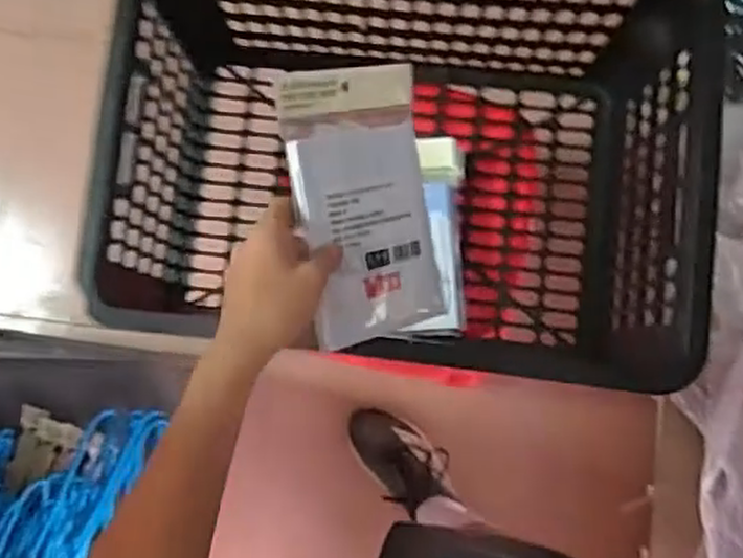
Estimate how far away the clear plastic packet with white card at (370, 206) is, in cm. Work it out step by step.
Endpoints: (341, 69), (378, 338)
Physical size ≈ 20.4 cm
Apparent size = √((378 − 341)² + (338 − 69)²) = 272 px
Focal length ≈ 800 px
Distance = focal length × physical size ÷ apparent size = 800 × 20.4 ÷ 272 = 60.0 cm
